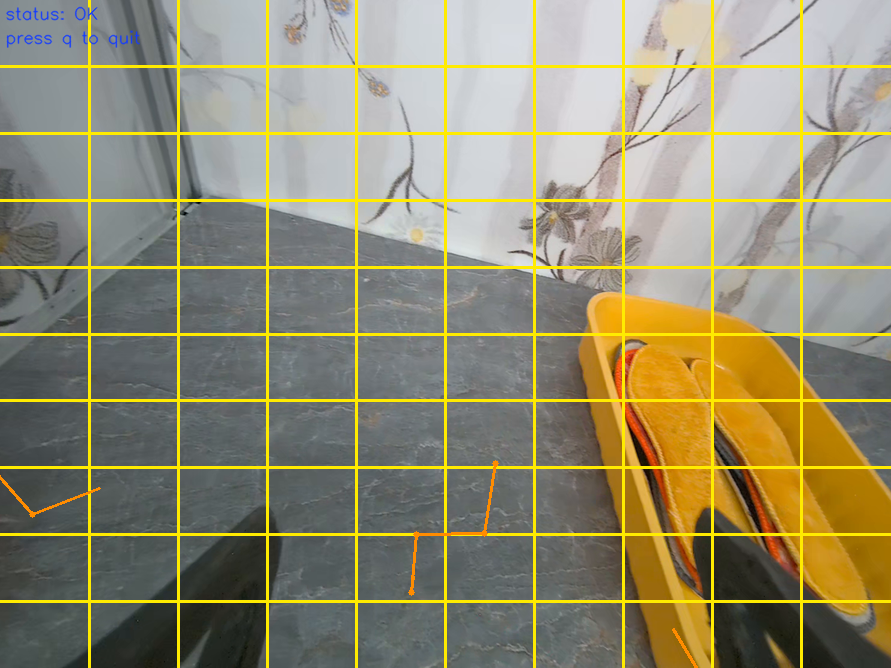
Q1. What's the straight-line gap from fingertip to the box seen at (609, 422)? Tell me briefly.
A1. Straight-line range from the fingertips to the box seen at (609, 422): 10.6 inches.

